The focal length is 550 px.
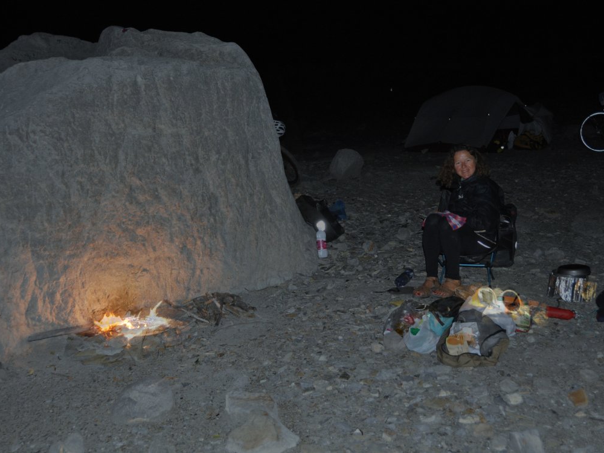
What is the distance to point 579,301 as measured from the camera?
4.12m

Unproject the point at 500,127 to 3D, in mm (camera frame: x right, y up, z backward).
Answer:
(3492, 1749, -9777)

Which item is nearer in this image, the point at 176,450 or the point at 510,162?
the point at 176,450

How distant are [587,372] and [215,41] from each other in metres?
3.77

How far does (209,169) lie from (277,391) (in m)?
1.92

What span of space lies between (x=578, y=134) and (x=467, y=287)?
7133 millimetres

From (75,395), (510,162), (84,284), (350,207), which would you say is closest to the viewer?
(75,395)

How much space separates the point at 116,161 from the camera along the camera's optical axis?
4.03 m

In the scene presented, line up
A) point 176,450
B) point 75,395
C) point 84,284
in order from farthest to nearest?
1. point 84,284
2. point 75,395
3. point 176,450

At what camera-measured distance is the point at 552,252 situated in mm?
5066

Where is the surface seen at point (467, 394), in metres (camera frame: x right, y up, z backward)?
(0.93, -0.94, -3.12)

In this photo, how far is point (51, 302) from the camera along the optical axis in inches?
153

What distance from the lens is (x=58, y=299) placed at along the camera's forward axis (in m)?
3.91

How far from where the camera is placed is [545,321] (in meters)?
3.89

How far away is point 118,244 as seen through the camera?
4128 mm

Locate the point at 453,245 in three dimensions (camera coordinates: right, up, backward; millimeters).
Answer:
(1173, -147, -4305)

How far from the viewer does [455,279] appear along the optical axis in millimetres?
4363

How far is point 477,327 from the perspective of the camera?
11.5 ft

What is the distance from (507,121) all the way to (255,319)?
7326 mm

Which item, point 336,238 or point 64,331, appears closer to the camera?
point 64,331

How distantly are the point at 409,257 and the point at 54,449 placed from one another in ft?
11.2

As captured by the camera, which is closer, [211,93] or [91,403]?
[91,403]

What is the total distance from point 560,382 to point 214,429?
6.48 ft
